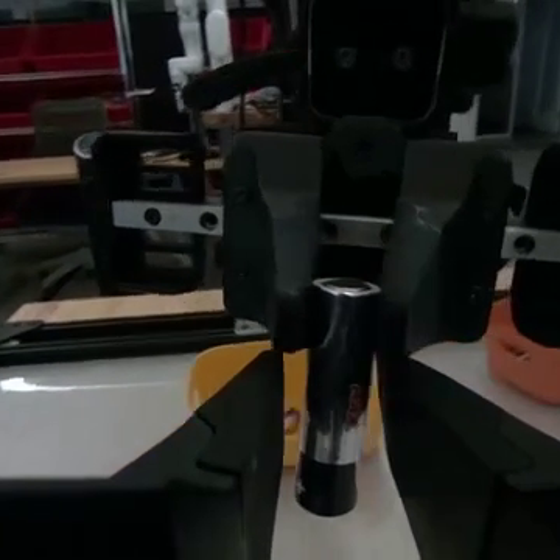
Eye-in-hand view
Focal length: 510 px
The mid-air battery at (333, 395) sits 1.0 cm from the gripper's fingertips.
